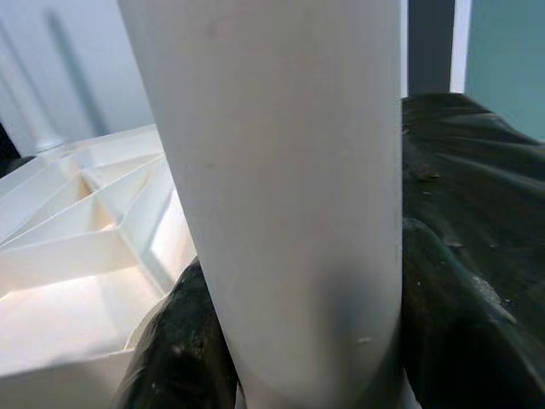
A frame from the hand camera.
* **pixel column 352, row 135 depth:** 5.2 cm.
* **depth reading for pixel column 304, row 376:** 6.2 cm.
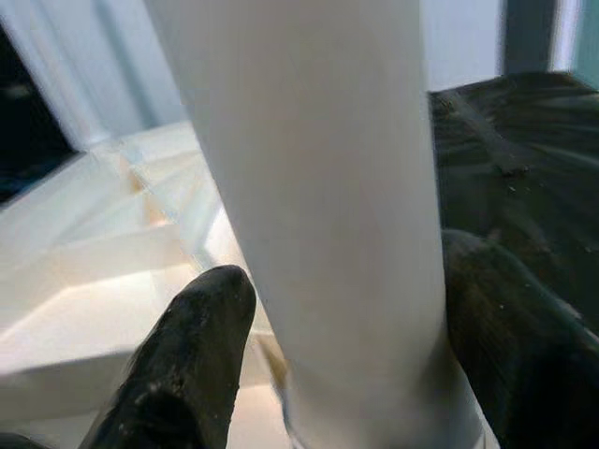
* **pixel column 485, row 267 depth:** 7.1 cm.
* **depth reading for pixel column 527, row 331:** 6.0 cm.
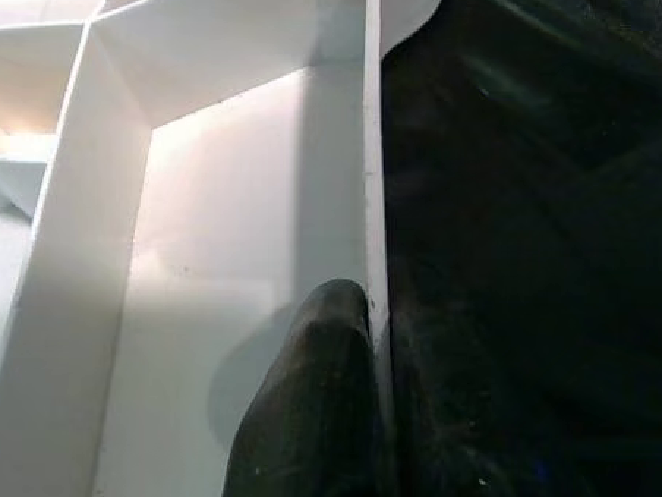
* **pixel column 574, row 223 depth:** 12.3 cm.
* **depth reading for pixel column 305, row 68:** 13.7 cm.
